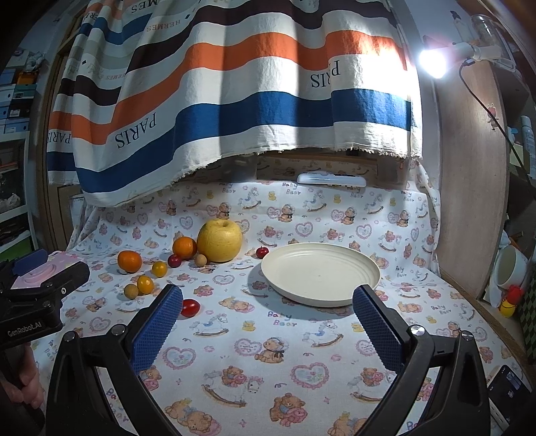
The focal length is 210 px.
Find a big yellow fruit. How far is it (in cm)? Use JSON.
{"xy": [220, 236], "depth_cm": 36.0}
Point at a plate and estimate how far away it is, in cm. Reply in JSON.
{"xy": [317, 274], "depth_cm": 33.0}
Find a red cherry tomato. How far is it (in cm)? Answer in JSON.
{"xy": [190, 306], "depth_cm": 23.1}
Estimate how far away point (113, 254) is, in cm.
38.6
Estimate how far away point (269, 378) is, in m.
0.152
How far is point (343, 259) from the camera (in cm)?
37.5
